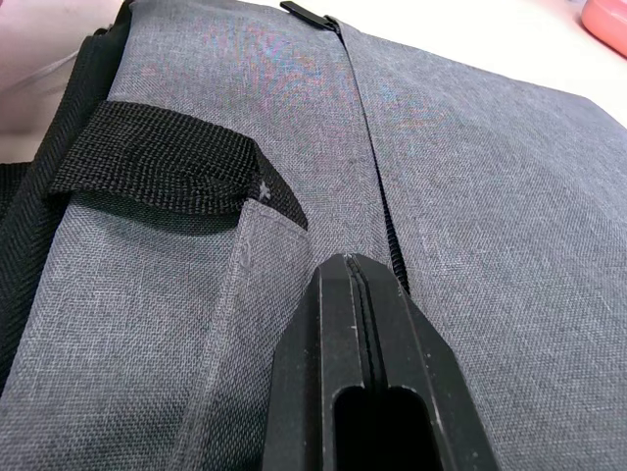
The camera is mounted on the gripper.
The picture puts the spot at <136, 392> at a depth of 7 cm.
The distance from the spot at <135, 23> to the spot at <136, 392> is 14 cm.
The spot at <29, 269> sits 8 cm from the camera.
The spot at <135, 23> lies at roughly 15 cm from the camera.
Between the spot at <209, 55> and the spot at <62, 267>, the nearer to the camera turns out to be the spot at <62, 267>.
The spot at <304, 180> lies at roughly 12 cm from the camera.
